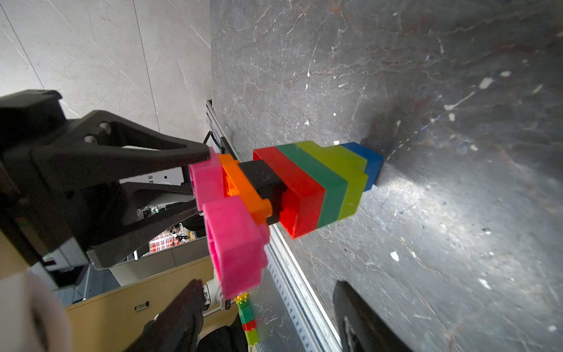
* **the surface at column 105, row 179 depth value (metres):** 0.112
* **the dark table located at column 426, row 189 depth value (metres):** 0.145
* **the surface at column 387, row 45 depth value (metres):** 0.152
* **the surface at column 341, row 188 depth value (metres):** 0.137
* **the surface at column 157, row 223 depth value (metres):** 0.149
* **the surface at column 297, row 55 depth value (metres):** 0.245
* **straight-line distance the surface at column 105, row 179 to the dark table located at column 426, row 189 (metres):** 0.211
